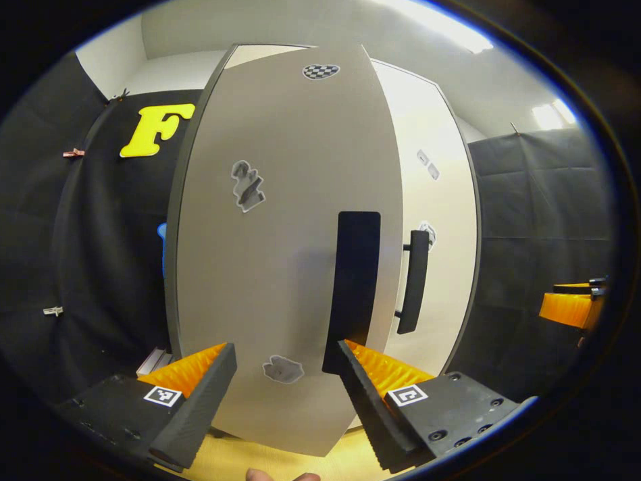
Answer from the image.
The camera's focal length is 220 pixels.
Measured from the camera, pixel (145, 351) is 53.5 centimeters away.
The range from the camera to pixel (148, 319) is 56.1 centimeters.
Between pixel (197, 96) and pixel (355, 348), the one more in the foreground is pixel (355, 348).
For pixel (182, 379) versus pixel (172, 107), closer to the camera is pixel (182, 379).
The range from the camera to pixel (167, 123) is 61.7 centimeters.
